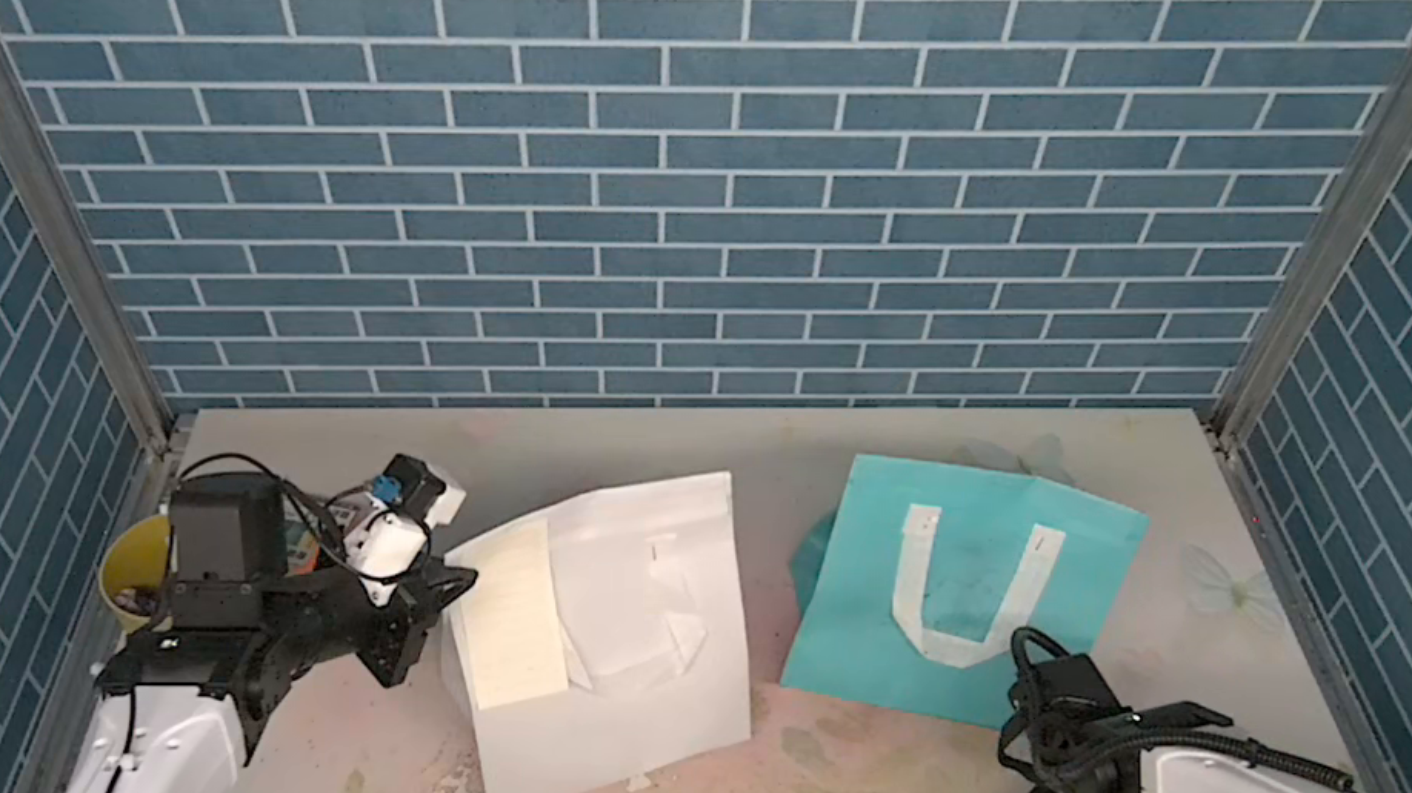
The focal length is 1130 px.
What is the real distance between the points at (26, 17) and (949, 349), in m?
0.900
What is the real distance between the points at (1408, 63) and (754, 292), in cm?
58.7
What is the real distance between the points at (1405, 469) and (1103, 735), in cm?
54.0
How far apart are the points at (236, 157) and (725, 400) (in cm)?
55.1
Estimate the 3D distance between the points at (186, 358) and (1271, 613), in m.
1.130
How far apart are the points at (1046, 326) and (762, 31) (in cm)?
45.3
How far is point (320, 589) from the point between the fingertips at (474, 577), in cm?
13.5
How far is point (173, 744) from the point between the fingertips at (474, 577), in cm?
30.2
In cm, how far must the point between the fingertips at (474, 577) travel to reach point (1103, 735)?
43.3
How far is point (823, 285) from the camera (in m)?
1.136
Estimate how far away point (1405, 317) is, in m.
0.998
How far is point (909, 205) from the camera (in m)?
1.067
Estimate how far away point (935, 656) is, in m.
0.942
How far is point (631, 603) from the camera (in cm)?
87.8
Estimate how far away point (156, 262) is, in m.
1.112
